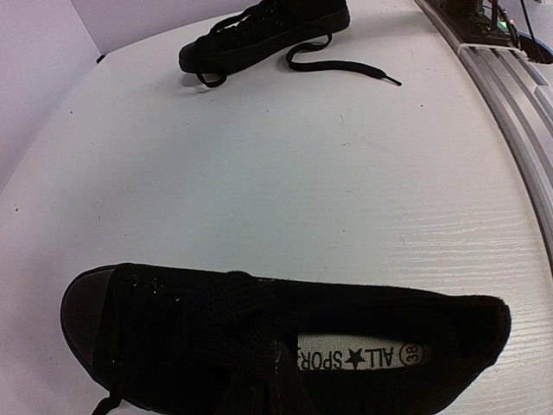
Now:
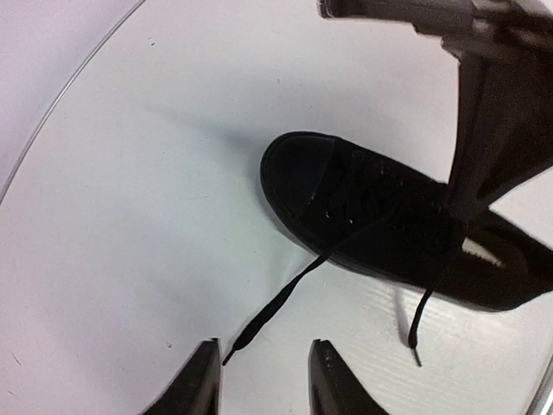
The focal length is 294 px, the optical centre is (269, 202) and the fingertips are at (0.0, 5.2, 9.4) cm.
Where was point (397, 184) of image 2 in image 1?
[171, 300]
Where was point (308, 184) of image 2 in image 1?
[92, 326]
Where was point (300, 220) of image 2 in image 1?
[93, 368]
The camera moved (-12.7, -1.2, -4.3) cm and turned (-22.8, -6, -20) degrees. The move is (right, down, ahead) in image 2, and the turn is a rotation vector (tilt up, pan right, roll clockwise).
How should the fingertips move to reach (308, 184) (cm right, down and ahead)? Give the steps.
Match in image 1: (92, 326)
Lens distortion: too large to triangulate
Depth ≈ 20.9 cm
Right of the camera = (x − centre x) × depth ÷ focal length = (308 − 269) × 20.9 ÷ 294 = 2.8 cm
Down from the camera = (y − centre y) × depth ÷ focal length = (184 − 202) × 20.9 ÷ 294 = -1.3 cm
Offset = (right, down, depth) − fingertips = (2.8, -1.3, 20.9) − (0.0, 5.2, 9.4) = (2.8, -6.5, 11.5) cm
Between the fingers? no
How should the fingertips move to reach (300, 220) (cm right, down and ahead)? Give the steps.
Match in image 1: (93, 368)
Lens distortion: too large to triangulate
Depth ≈ 20.9 cm
Right of the camera = (x − centre x) × depth ÷ focal length = (300 − 269) × 20.9 ÷ 294 = 2.2 cm
Down from the camera = (y − centre y) × depth ÷ focal length = (220 − 202) × 20.9 ÷ 294 = 1.3 cm
Offset = (right, down, depth) − fingertips = (2.2, 1.3, 20.9) − (0.0, 5.2, 9.4) = (2.2, -3.9, 11.5) cm
Between the fingers? no
